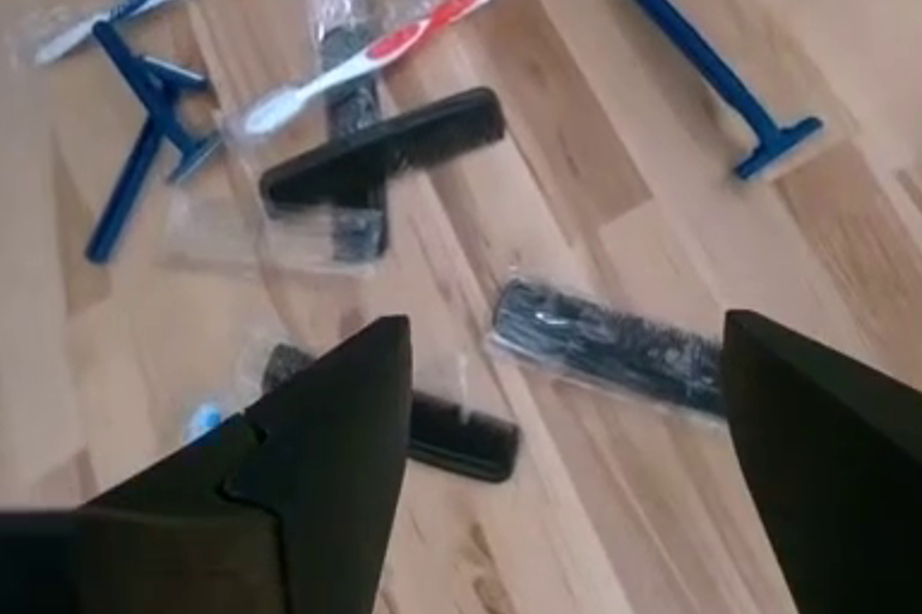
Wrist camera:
In the photo, the toothbrushes located at (375,49) are found to the left of the gripper.
For alignment with the combs located at (382,154), the direction of travel is left.
The Euclidean distance from the gripper fingertips to the razors located at (719,77) is 25.2 centimeters.
The distance between the camera and the toothbrushes located at (375,49) comes out to 39.0 centimeters.
